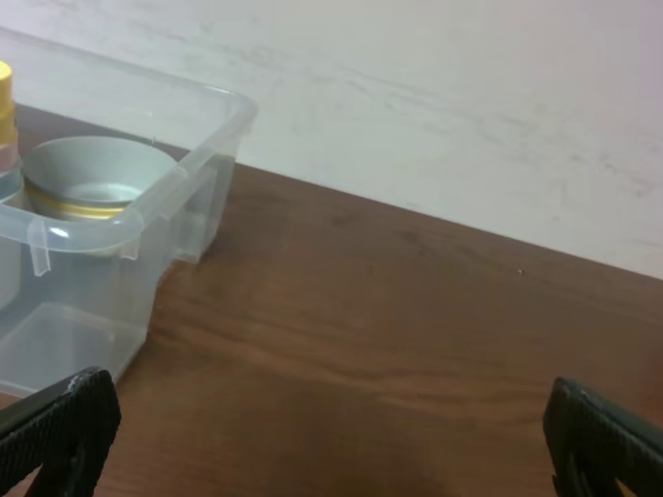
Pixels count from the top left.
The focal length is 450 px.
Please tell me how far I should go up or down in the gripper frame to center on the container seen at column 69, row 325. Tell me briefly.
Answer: Move the gripper 5.4 cm down.
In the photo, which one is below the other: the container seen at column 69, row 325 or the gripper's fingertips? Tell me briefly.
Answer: In the photo, the gripper's fingertips are below the container seen at column 69, row 325.
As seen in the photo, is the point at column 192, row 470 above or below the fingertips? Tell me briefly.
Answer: In the photo, the point at column 192, row 470 is below the fingertips.
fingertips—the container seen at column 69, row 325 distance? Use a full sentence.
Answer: The separation between the fingertips and the container seen at column 69, row 325 measures 17.5 cm.
